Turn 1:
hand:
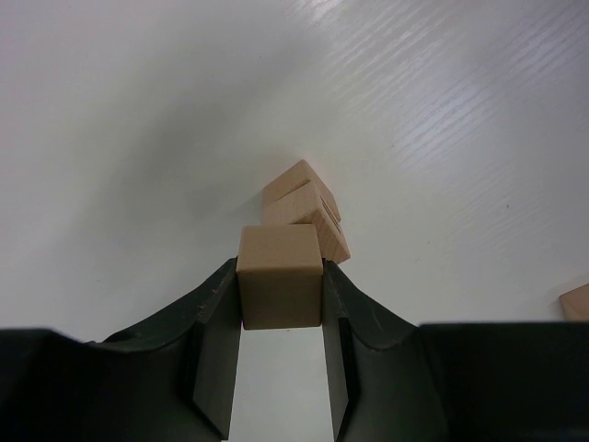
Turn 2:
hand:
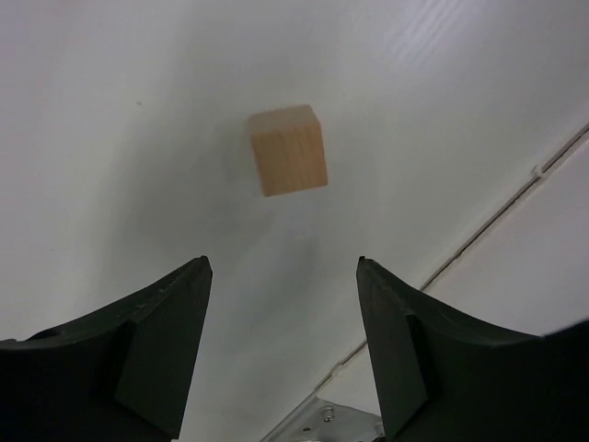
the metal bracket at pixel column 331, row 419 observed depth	0.295 m.
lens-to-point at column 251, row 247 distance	0.209 m.
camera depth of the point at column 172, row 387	0.101 m.
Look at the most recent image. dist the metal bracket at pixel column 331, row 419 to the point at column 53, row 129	0.281 m.
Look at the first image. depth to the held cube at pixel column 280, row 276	0.128 m.
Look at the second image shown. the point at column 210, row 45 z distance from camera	0.152 m.
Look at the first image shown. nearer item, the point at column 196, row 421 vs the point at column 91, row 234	The point at column 196, row 421.
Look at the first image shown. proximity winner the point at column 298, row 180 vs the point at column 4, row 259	The point at column 298, row 180.
